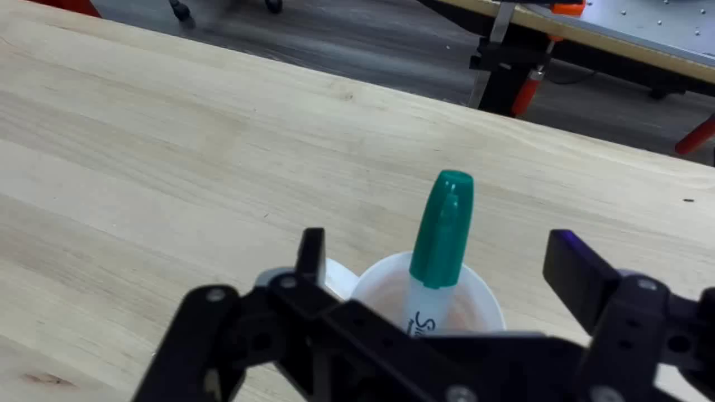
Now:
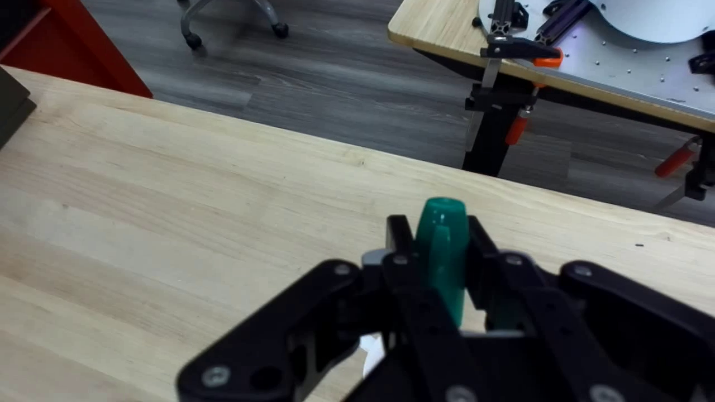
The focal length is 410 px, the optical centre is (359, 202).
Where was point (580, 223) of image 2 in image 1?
[615, 173]
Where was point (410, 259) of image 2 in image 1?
on the gripper
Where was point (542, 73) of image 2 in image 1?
[559, 22]
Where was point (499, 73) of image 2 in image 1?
[511, 24]
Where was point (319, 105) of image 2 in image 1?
hidden
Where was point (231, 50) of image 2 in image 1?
[221, 23]
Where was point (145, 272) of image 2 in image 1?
[73, 214]
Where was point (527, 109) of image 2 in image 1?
[539, 70]
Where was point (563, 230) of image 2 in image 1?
[594, 181]
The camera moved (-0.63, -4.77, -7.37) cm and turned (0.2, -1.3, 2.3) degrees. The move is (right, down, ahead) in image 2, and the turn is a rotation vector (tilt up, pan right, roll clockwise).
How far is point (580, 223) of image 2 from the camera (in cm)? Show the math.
In image 1: (615, 173)
Lens distortion: small
Corrected for the turn = (615, 173) rotated by (-0.2, 1.3, -2.3) degrees = (627, 163)
Shift in y = 163 - 223 = -60 px
Pixels from centre = 163 - 202 = -39 px
Depth = (focal length * move down - pixels from centre * move ahead) / shift = (410 * (-4.77) - (-39) * (-7.37)) / (-60) = (-1955.7 - 287.43) / (-60) = -2243.13 / (-60) = 37.4 cm
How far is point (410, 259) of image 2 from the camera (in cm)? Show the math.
In image 1: it moves with the camera, so can't triangulate
Estimated depth ≈ 12.7 cm
